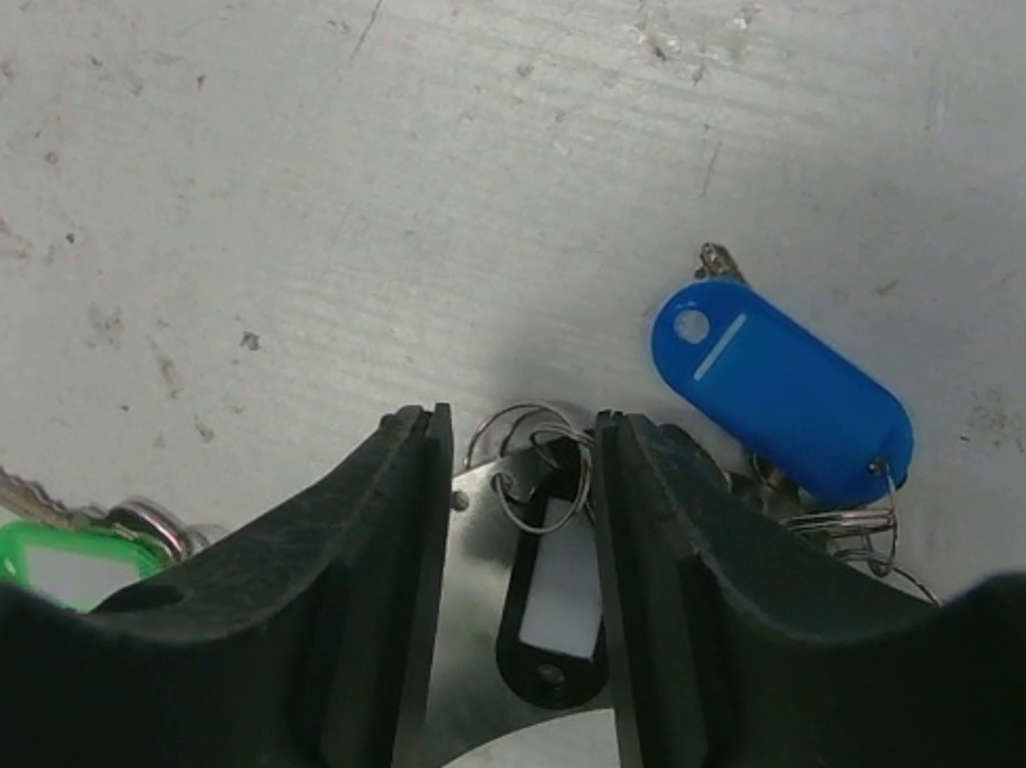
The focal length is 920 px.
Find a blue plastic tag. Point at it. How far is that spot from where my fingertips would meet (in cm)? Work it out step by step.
Where the fingertips would meet: pixel (519, 425), depth ≈ 14.9 cm
Blue plastic tag: pixel (746, 366), depth ≈ 15.9 cm
Ahead = object depth − fingertip depth = 15.9 − 14.9 = 1.0 cm
Right of the fingertips ≈ 3.9 cm
Down from the fingertips ≈ -0.9 cm
Total distance = √(ahead² + right² + down²) = √(1.0² + 3.9² + (-0.9)²) = 4.1 cm
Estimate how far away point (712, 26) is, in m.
0.156
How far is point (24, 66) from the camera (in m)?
0.186
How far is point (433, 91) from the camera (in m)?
0.168
